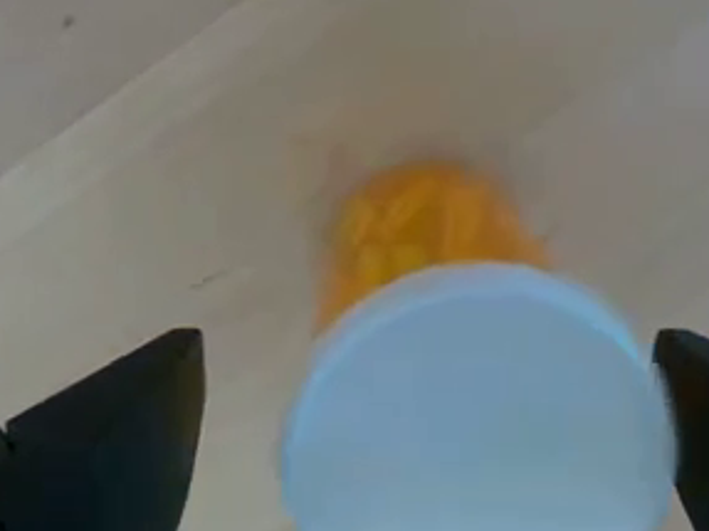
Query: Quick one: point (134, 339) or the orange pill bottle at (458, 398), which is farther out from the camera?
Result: Point (134, 339)
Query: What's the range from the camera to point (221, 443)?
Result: 170 mm
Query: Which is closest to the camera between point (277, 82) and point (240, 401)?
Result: Point (277, 82)
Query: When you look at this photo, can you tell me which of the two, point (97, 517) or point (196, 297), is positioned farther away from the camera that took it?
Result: Point (196, 297)
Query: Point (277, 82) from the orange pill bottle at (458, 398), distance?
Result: 74 mm
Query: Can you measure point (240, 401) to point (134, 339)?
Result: 25 mm
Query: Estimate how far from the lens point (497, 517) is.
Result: 96 mm
